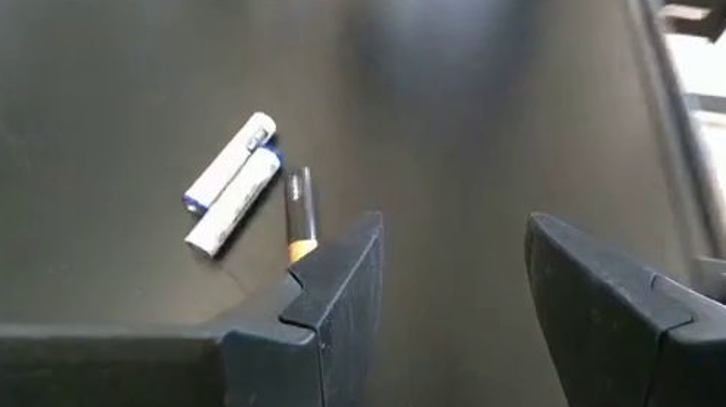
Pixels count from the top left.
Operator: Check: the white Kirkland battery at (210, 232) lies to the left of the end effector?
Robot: Yep.
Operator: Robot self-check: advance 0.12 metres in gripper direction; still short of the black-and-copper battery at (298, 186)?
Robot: Nope.
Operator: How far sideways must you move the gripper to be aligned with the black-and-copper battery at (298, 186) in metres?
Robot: 0.049 metres to the left.
